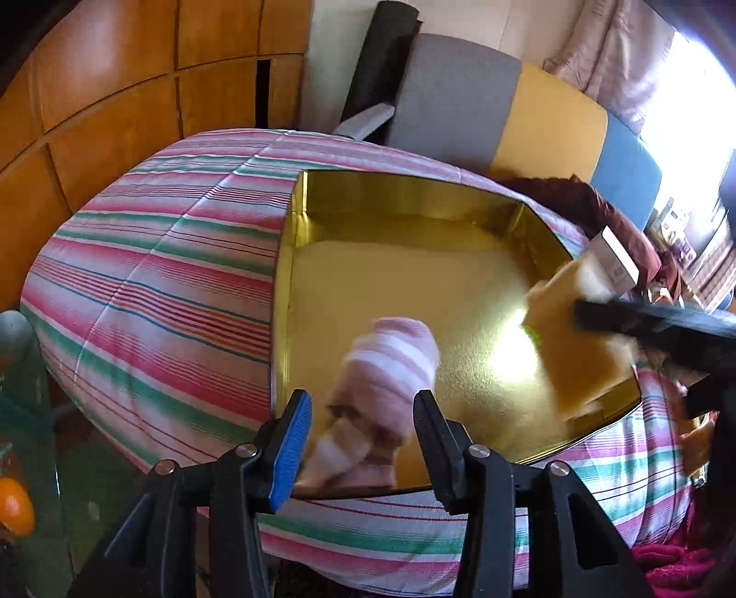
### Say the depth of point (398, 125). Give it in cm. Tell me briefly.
The estimated depth of point (398, 125) from the camera is 79.9 cm.

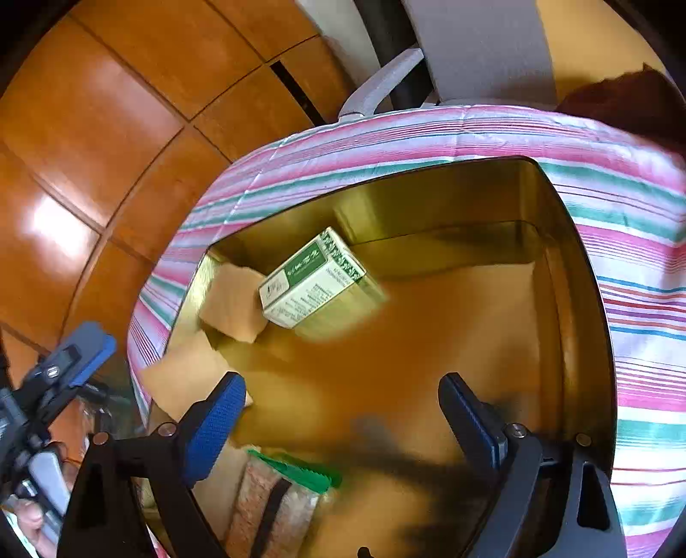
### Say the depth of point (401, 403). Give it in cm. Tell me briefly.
The estimated depth of point (401, 403) from the camera is 15.2 cm.

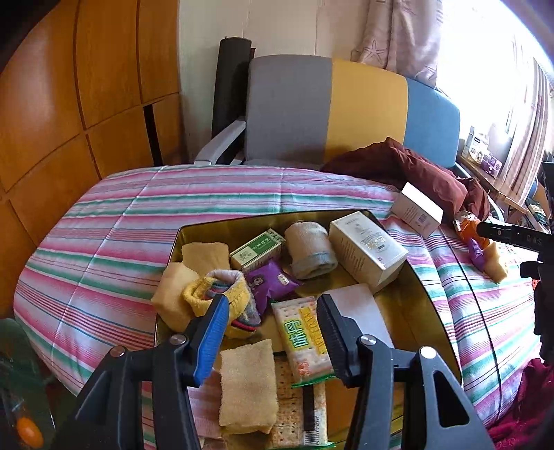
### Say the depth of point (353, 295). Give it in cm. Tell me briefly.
The estimated depth of point (353, 295) from the camera is 21.8 cm.

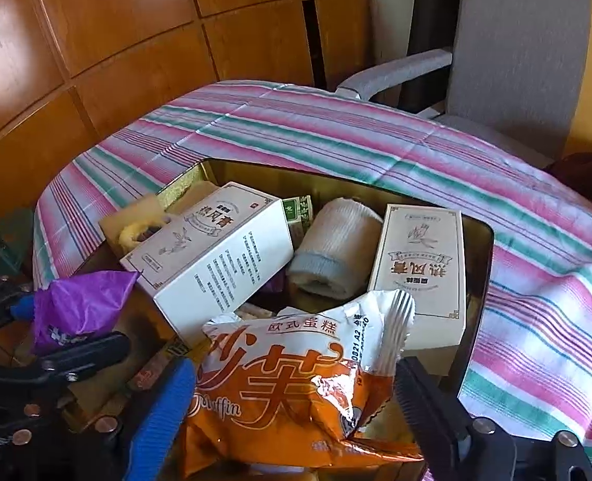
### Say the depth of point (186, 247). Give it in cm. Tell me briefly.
The estimated depth of point (186, 247) from the camera is 16.9 cm.

